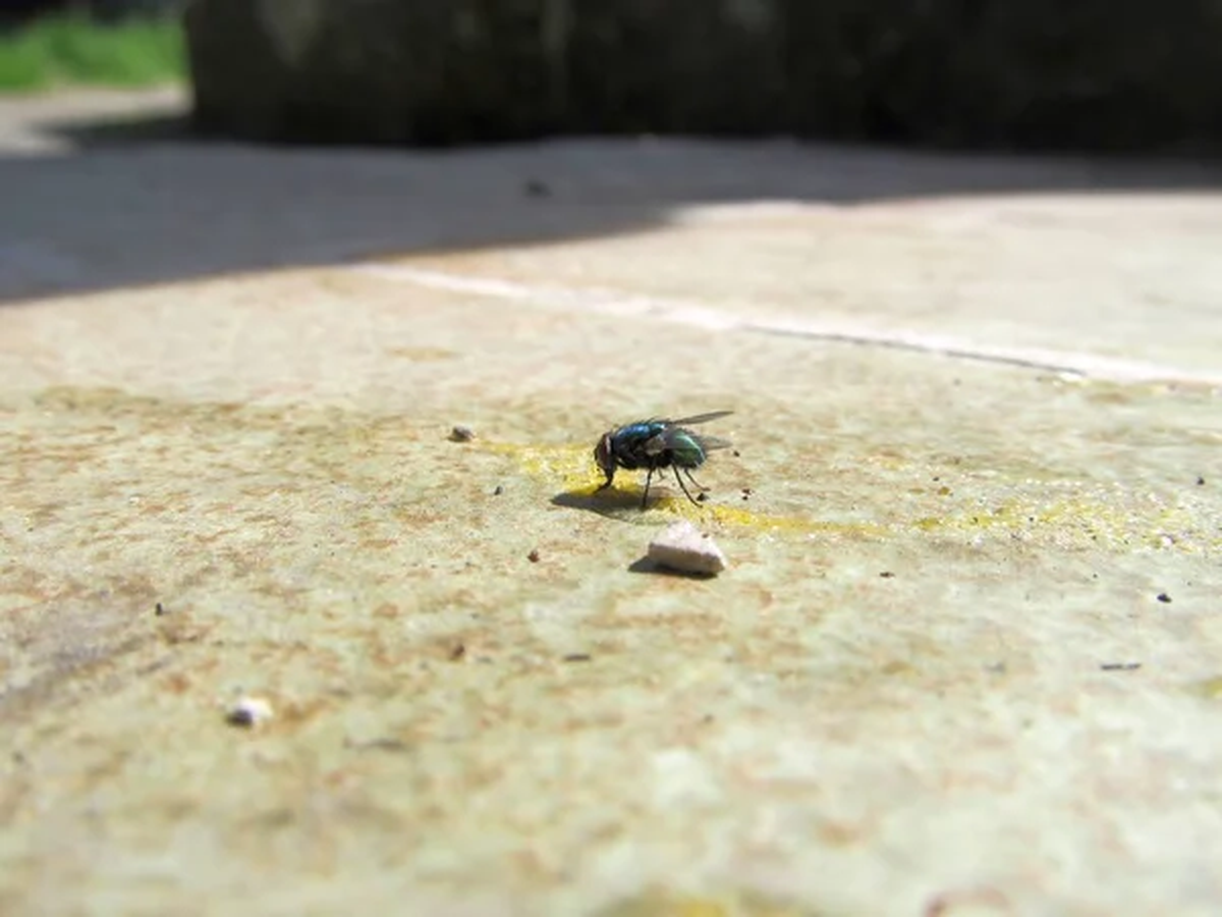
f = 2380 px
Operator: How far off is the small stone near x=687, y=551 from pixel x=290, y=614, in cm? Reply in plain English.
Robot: From pixel x=290, y=614 to the small stone near x=687, y=551 it is 2.7 cm.
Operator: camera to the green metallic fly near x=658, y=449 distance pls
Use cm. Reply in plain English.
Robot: Seen from the camera, the green metallic fly near x=658, y=449 lies at a depth of 18.0 cm.
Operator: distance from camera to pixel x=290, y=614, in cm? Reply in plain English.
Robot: The distance between the lens and pixel x=290, y=614 is 15.7 cm.
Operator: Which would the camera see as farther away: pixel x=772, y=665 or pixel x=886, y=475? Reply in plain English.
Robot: Comparing pixel x=772, y=665 with pixel x=886, y=475, the object at greater depth is pixel x=886, y=475.
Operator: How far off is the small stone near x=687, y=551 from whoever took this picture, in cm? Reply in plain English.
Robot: In this image, the depth of the small stone near x=687, y=551 is roughly 16.3 cm.
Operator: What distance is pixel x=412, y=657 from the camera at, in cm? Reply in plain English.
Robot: The camera is separated from pixel x=412, y=657 by 15.1 cm.
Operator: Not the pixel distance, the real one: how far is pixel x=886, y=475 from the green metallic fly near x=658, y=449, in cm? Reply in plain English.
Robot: A string stretched from pixel x=886, y=475 to the green metallic fly near x=658, y=449 would measure 2.0 cm.
